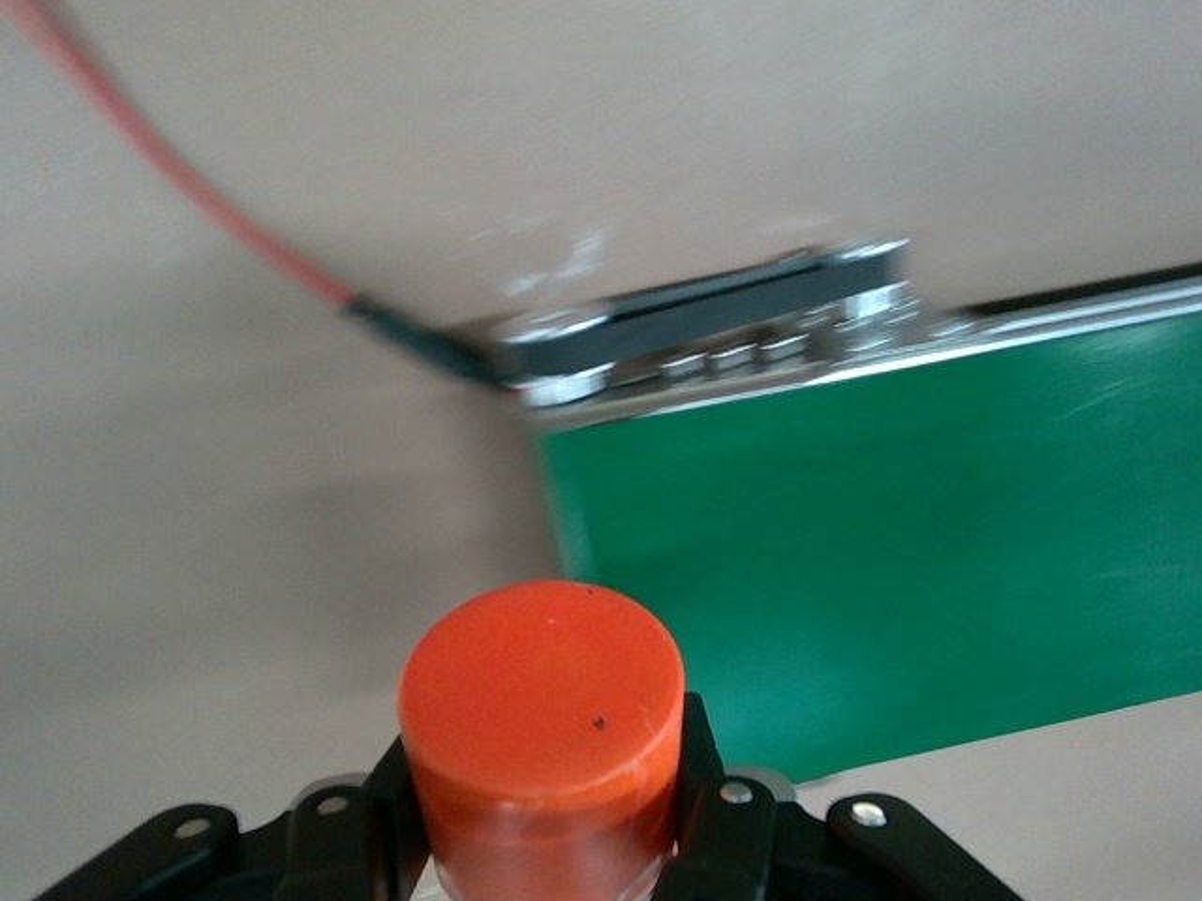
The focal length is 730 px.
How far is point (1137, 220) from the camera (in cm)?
26.7
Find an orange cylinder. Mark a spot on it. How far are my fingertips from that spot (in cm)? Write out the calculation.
Where the fingertips would meet: pixel (561, 733), depth ≈ 16.4 cm
Orange cylinder: pixel (539, 699), depth ≈ 11.1 cm
Forward = object depth − fingertip depth = 11.1 − 16.4 = -5.3 cm
Right of the fingertips ≈ 0.0 cm
Down from the fingertips ≈ -2.5 cm
Distance = √(forward² + right² + down²) = √((-5.3)² + 0.0² + (-2.5)²) = 5.9 cm
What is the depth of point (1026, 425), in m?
0.213
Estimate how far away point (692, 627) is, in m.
0.227
